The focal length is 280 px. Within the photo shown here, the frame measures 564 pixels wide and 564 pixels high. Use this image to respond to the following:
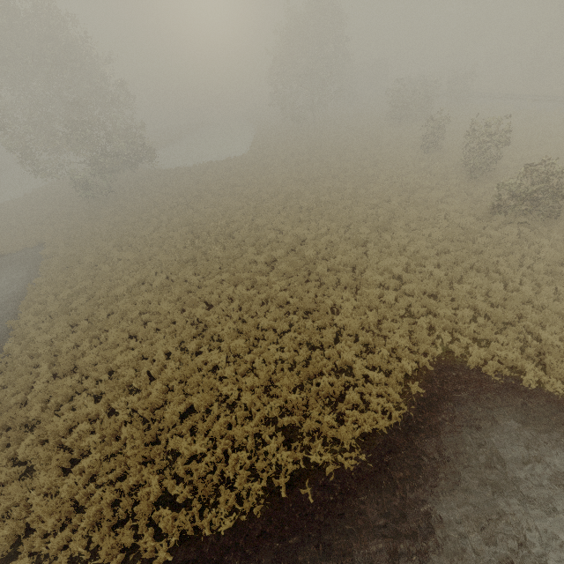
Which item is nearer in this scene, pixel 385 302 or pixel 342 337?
pixel 342 337

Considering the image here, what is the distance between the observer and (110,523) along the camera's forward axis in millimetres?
7773

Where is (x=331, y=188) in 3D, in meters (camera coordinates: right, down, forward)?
(3.98, -7.50, 22.53)

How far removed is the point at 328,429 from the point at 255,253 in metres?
11.2

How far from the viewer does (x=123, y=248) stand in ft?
69.9

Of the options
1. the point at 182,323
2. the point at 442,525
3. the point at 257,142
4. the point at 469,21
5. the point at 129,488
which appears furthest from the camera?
the point at 469,21

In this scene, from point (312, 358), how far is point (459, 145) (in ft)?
84.2

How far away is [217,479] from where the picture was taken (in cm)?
827

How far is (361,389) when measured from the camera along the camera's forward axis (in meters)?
9.54

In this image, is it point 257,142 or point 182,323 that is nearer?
point 182,323

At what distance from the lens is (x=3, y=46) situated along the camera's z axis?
24141mm

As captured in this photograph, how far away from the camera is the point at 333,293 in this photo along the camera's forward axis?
1330 cm

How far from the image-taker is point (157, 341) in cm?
1283

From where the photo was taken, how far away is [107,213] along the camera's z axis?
1118 inches

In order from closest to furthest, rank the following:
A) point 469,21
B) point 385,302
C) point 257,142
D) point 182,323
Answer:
point 385,302
point 182,323
point 257,142
point 469,21

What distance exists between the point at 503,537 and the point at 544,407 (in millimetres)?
3853

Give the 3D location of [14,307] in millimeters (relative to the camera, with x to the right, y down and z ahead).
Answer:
(-17265, 1621, 18203)

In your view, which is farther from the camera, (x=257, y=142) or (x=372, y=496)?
(x=257, y=142)
